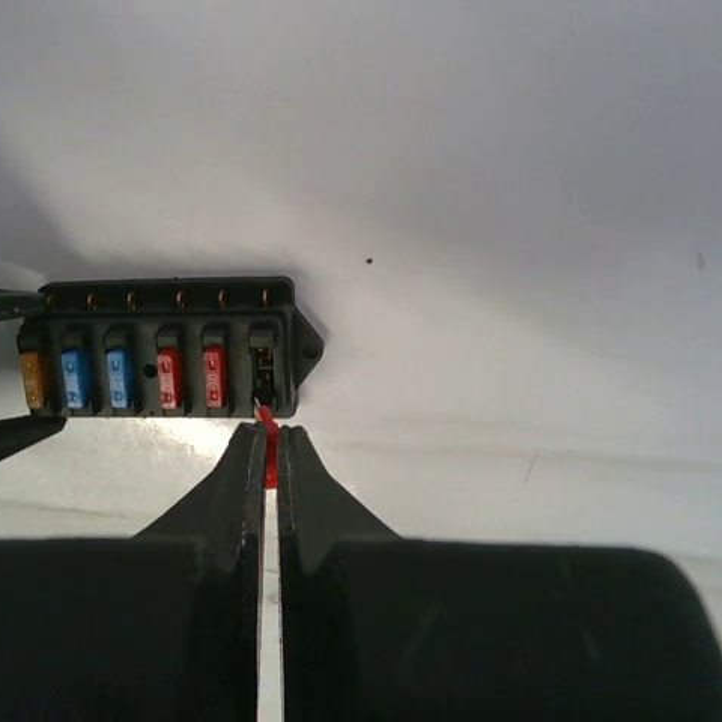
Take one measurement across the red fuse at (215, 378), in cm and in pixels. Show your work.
Real size ≈ 2.1 cm
Endpoints: (213, 346), (217, 408)
Size in pixels = √((217 − 213)² + (408 − 346)²) = 62 px
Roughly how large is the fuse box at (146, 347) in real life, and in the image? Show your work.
Real size ≈ 10.2 cm
Endpoints: (18, 347), (322, 347)
Size in pixels = 322 − 18 = 304 px
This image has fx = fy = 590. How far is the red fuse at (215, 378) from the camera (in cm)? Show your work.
Distance = focal length × real size / size in pixels = 590 × 2.1 / 62 = 20.0 cm
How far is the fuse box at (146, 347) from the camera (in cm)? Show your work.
Distance = focal length × real size / size in pixels = 590 × 10.2 / 304 = 19.8 cm
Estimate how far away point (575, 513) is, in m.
0.231
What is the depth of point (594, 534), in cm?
23.3
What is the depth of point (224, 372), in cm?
19.3
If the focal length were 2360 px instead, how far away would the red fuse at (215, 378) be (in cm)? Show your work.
Distance = focal length × real size / size in pixels = 2360 × 2.1 / 62 = 79.9 cm
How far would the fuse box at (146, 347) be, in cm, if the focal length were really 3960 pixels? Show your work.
Distance = focal length × real size / size in pixels = 3960 × 10.2 / 304 = 132.9 cm
